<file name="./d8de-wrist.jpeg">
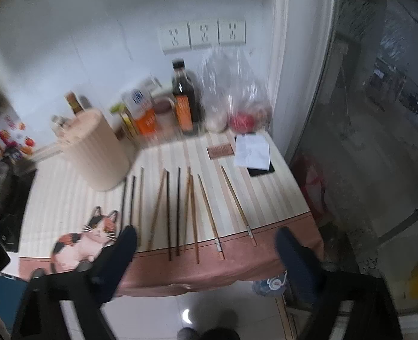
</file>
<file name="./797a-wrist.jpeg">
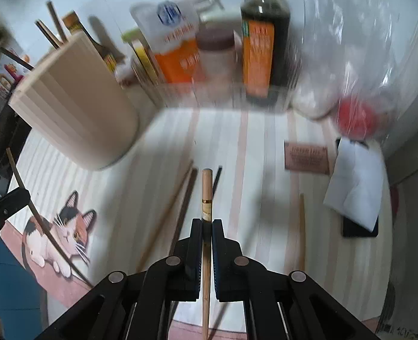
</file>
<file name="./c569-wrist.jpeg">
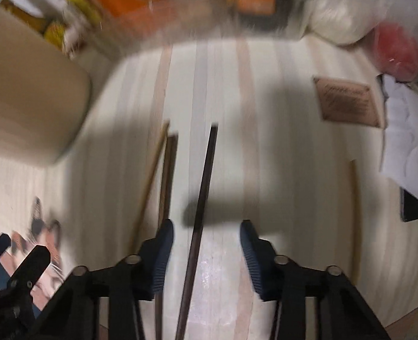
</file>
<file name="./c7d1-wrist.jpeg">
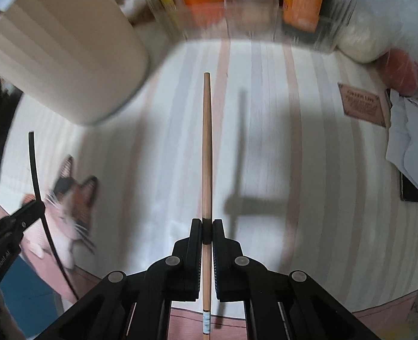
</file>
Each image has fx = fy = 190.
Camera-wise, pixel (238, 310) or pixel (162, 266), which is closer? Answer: pixel (162, 266)
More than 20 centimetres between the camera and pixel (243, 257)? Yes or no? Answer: no
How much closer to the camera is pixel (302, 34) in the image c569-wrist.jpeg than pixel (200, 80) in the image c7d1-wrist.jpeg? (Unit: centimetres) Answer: 6.5 centimetres
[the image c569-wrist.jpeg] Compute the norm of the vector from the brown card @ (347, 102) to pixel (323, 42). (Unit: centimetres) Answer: 8.2 centimetres
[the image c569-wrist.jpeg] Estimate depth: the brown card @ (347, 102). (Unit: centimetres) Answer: 13.6 centimetres
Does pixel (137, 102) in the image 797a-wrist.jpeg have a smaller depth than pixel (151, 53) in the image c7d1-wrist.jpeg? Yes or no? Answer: no
